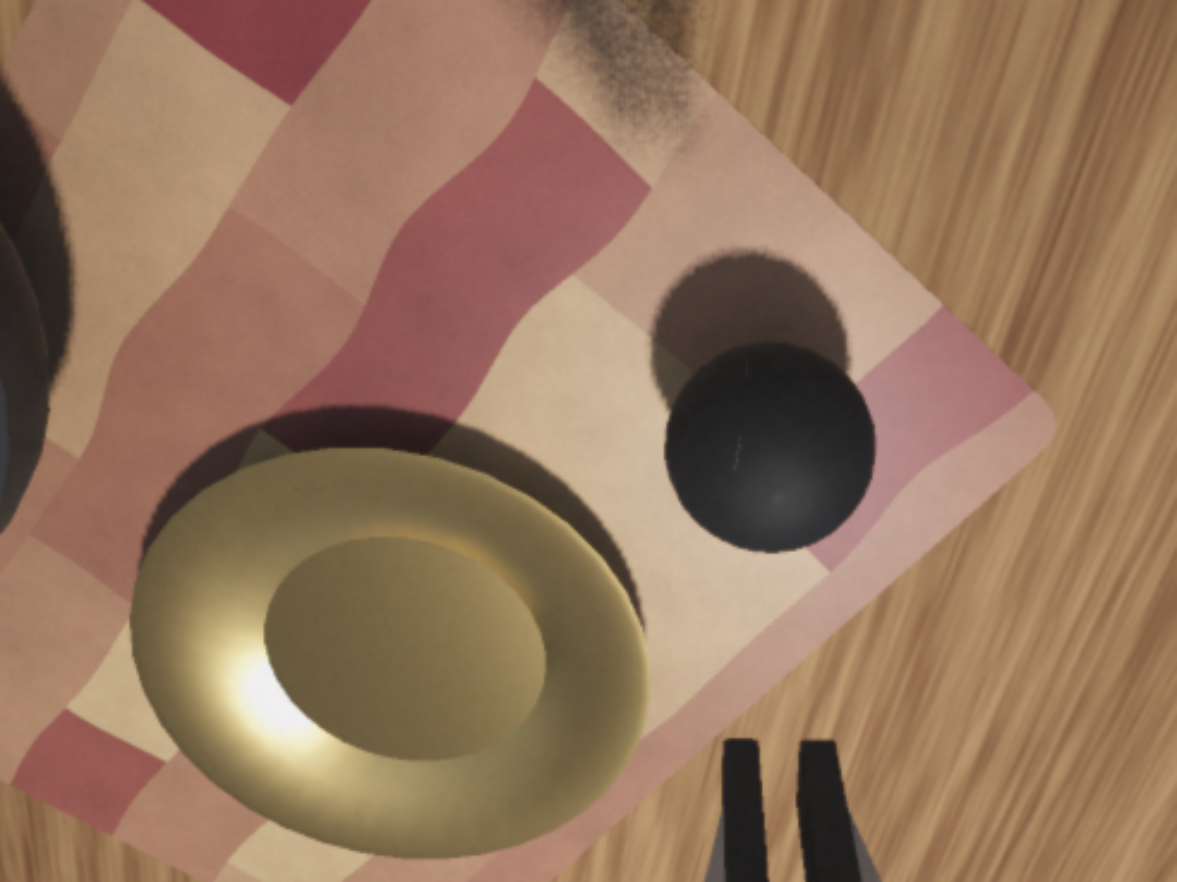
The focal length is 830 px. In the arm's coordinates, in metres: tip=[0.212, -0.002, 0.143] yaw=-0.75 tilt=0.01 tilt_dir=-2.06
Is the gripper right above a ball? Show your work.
Ball: pixel (770, 446)
Where the gripper would land: (749, 484)
Gap right in the image ≈ 0.005 m
Gap up in the image ≈ 0.009 m
Image right, in the arm's axes = (cos(yaw), sin(yaw)) = (cos(-0.75), sin(-0.75)) = (0.732, -0.682)
Image up, in the arm's axes = (-sin(yaw), cos(yaw)) = (0.682, 0.732)
Move = gap right × image right + gap up × image up = 0.005 × (0.732, -0.682) + 0.009 × (0.682, 0.732) = (0.010, 0.003) m
New position = tip + move = (0.212, -0.002) + (0.010, 0.003) = (0.222, 0.001) m
Length of the move = √(0.010² + 0.003²) = 0.010 m
Lined up (within 0.02 m)? 0.010 < 0.02, so yes
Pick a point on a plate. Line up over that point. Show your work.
Plate: pixel (389, 653)
Where the gripper would land: (749, 484)
Gap right in the image ≈ -0.116 m
Gap up in the image ≈ -0.092 m
Image right, in the arm's axes = (cos(yaw), sin(yaw)) = (cos(-0.75), sin(-0.75)) = (0.732, -0.682)
Image up, in the arm's axes = (-sin(yaw), cos(yaw)) = (0.682, 0.732)
Move = gap right × image right + gap up × image up = -0.116 × (0.732, -0.682) + (-0.092) × (0.682, 0.732) = (-0.148, 0.012) m
New position = tip + move = (0.212, -0.002) + (-0.148, 0.012) = (0.064, 0.010) m
Length of the move = √((-0.148)² + 0.012²) = 0.148 m
Lined up before the move (within 0.02 m)? 0.148 ≥ 0.02, so no
